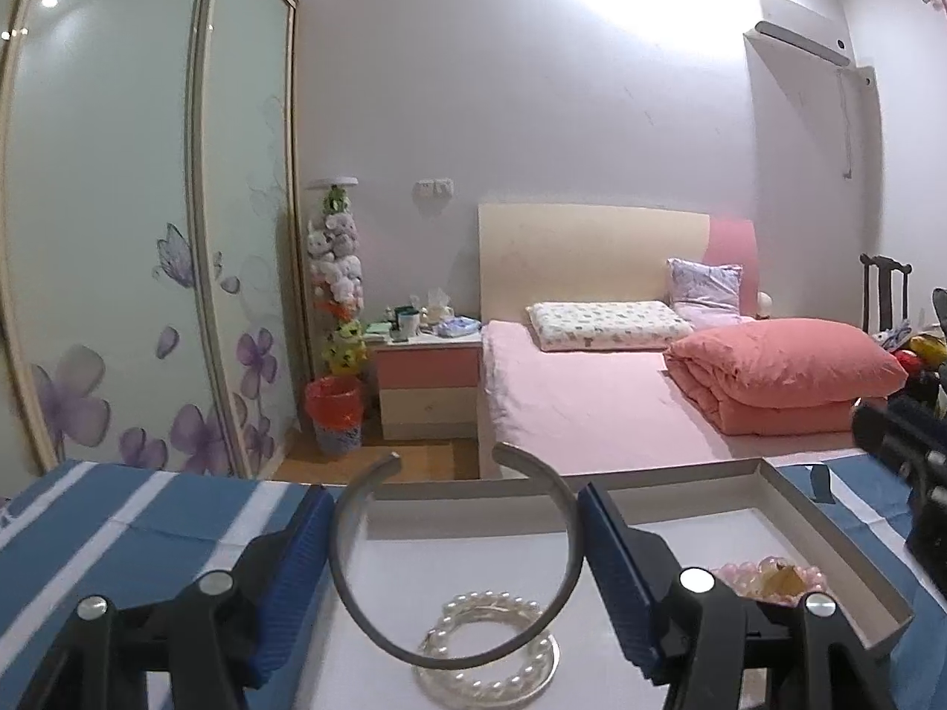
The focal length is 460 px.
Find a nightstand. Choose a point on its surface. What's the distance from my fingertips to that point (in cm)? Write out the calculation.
Where the fingertips would meet: at (457, 498), depth ≈ 13.1 cm
Nightstand: at (428, 379), depth ≈ 191.5 cm
Ahead = object depth − fingertip depth = 191.5 − 13.1 = 178.4 cm
Right of the fingertips ≈ -12.4 cm
Down from the fingertips ≈ -3.4 cm
Total distance = √(ahead² + right² + down²) = √(178.4² + (-12.4)² + (-3.4)²) = 178.9 cm
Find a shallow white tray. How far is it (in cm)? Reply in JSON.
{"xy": [431, 543], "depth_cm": 30.1}
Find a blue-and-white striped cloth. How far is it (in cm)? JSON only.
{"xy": [117, 546], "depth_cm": 27.2}
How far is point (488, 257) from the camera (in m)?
2.032
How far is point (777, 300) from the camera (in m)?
2.093
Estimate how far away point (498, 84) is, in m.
1.831
